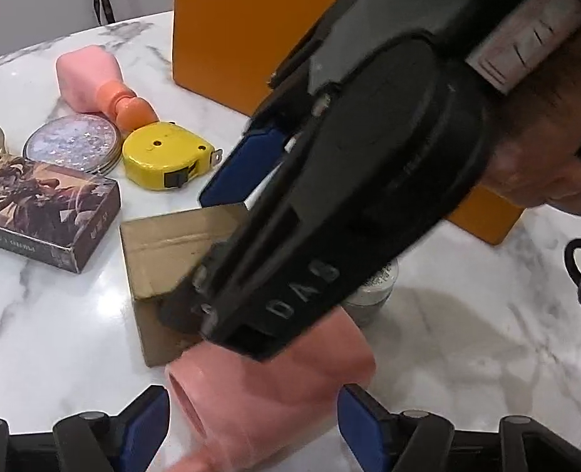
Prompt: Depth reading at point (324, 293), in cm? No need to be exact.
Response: 11

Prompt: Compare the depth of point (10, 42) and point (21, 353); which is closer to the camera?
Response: point (21, 353)

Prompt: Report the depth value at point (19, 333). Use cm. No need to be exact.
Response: 20

